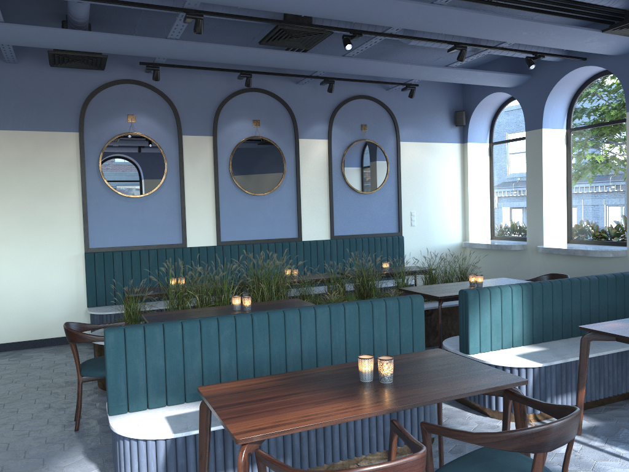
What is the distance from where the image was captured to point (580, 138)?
25.7 feet

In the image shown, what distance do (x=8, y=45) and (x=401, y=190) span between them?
5820mm

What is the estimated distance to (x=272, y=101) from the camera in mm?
7956

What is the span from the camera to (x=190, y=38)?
23.4 feet

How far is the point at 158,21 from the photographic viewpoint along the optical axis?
21.2 feet

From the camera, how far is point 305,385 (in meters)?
2.63

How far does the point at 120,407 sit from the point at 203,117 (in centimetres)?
515

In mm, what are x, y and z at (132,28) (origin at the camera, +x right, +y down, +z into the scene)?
(-2238, -2548, 6694)

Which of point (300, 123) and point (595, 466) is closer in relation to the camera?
point (595, 466)

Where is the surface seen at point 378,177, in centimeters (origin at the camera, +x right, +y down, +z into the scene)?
(102, -94, 871)

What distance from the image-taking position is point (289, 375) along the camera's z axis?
2800 mm

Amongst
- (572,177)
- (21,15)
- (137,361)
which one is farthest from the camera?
(572,177)

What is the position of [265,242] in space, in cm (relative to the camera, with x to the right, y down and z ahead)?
(-71, 9, 795)

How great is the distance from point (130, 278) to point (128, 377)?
4206 mm

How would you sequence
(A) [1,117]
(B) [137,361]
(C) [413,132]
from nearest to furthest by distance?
(B) [137,361]
(A) [1,117]
(C) [413,132]

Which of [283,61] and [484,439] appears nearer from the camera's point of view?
[484,439]

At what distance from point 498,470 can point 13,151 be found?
652 cm

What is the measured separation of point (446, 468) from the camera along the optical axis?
7.68 feet

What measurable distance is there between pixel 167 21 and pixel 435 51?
12.7 ft

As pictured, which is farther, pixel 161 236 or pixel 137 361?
pixel 161 236

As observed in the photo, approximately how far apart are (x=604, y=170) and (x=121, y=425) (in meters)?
7.05

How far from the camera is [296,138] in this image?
810cm

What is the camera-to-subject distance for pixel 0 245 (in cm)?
659
